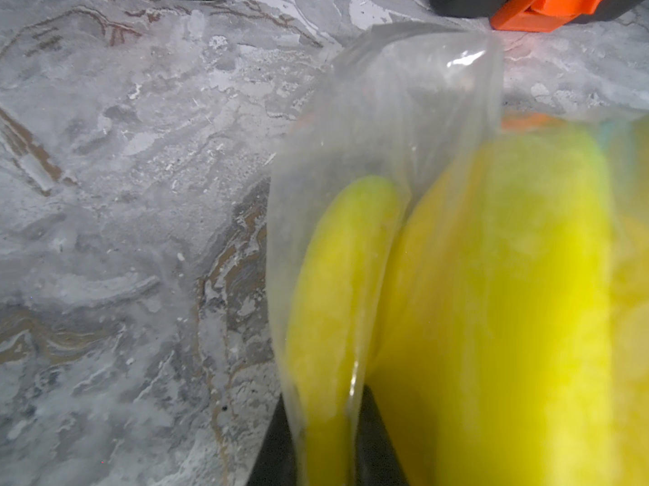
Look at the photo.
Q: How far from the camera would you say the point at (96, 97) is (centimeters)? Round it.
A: ~15 centimeters
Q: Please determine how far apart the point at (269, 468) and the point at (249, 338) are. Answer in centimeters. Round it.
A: ~8 centimeters
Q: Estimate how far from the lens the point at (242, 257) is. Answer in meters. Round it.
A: ~0.14 meters
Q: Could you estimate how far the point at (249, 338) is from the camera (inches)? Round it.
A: ~5 inches
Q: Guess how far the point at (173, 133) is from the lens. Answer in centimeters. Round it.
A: ~15 centimeters
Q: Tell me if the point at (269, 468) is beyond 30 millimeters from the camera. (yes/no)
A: yes
